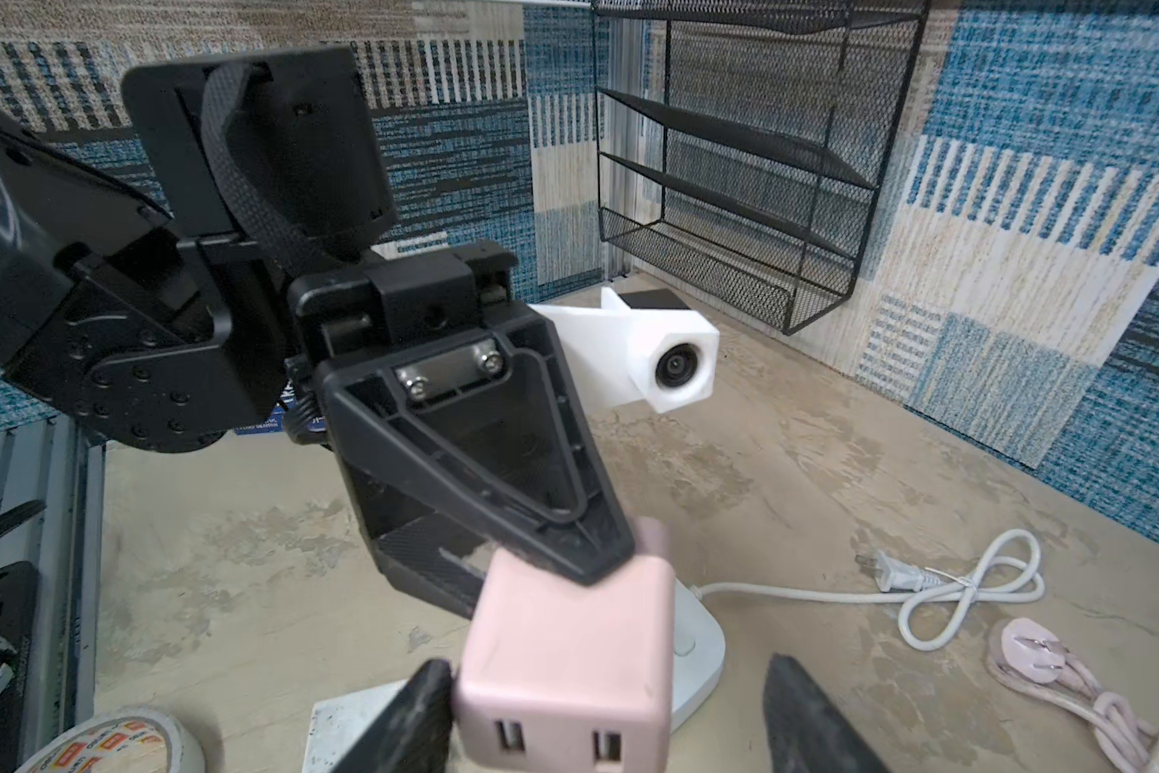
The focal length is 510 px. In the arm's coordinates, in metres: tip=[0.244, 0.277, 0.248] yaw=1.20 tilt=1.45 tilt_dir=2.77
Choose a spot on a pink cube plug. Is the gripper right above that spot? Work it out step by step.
Pink cube plug: at (568, 663)
Spot straight below the gripper: (604, 694)
Gap right in the picture ≈ -0.007 m
Gap up in the picture ≈ 0.002 m
Picture right, in the arm's axes = (cos(yaw), sin(yaw)) = (cos(1.20), sin(1.20)) = (0.362, 0.932)
Picture up, in the arm's axes = (-sin(yaw), cos(yaw)) = (-0.932, 0.362)
Move = gap right × picture right + gap up × picture up = -0.007 × (0.362, 0.932) + 0.002 × (-0.932, 0.362) = (-0.004, -0.006) m
Target = tip + move = (0.244, 0.277) + (-0.004, -0.006) = (0.240, 0.271) m
Length of the move = √((-0.004)² + (-0.006)²) = 0.007 m
Lined up (within 0.02 m)? 0.007 < 0.02, so yes
